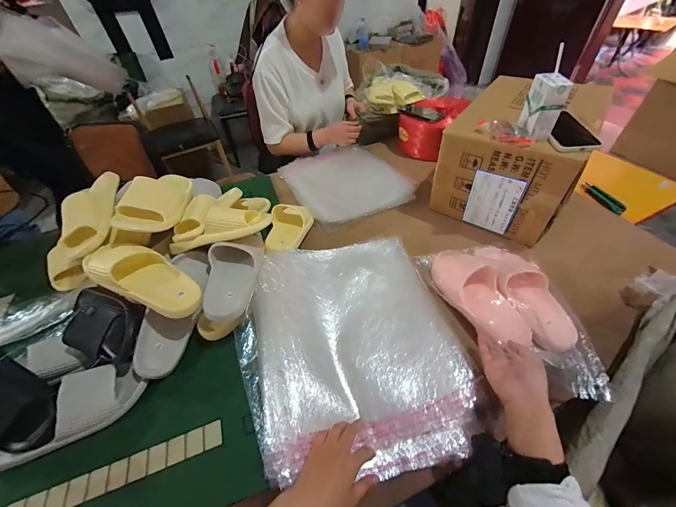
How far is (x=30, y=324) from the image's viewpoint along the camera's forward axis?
2.128 feet

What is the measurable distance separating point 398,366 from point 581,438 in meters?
0.285

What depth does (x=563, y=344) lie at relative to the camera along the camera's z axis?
52.7 centimetres

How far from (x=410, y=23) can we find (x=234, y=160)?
5.285ft

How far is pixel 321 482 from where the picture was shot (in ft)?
1.200

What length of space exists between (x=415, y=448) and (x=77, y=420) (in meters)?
0.558

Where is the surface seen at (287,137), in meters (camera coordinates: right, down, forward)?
(-0.185, -0.428, 1.050)

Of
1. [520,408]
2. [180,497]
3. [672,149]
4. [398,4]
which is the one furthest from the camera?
[398,4]

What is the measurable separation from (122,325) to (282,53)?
0.858 meters

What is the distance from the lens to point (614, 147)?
181.7 centimetres

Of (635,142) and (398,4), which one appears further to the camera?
(398,4)

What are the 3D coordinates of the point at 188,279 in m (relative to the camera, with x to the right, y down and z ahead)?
(-0.285, 0.049, 0.541)

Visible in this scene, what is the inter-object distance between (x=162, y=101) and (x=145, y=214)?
1626 mm

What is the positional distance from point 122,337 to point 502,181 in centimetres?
84.7

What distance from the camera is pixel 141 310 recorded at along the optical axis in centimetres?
55.5

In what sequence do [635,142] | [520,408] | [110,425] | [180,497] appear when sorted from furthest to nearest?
[635,142] > [110,425] > [180,497] > [520,408]

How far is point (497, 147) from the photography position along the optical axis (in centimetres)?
59.5

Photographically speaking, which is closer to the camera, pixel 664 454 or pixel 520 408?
pixel 520 408

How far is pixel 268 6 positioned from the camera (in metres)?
1.711

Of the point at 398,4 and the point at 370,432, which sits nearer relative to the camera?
the point at 370,432

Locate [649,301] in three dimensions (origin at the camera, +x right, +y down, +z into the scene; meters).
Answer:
(0.611, 0.094, 0.559)

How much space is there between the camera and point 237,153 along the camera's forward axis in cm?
201.5

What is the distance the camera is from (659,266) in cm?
62.0
